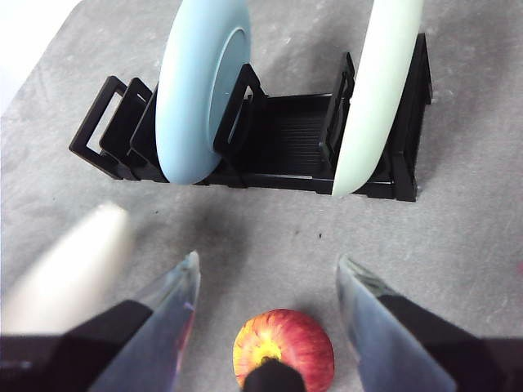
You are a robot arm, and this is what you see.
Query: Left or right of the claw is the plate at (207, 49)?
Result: From what I can see, left.
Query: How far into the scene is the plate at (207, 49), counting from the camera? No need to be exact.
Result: Estimated at 28 cm.
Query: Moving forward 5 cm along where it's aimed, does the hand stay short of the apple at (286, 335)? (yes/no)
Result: yes
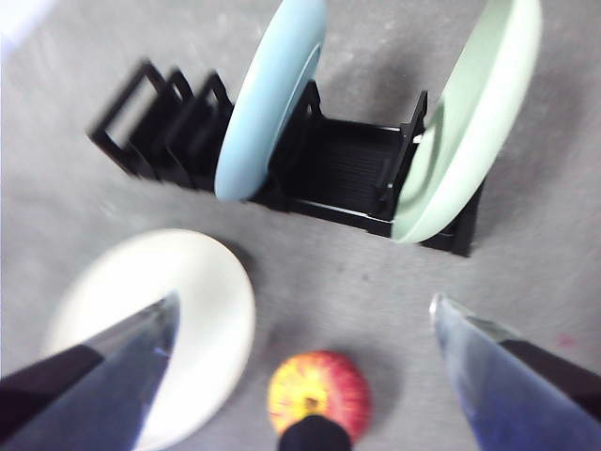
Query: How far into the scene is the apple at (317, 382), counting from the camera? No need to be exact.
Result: Estimated at 28 cm.
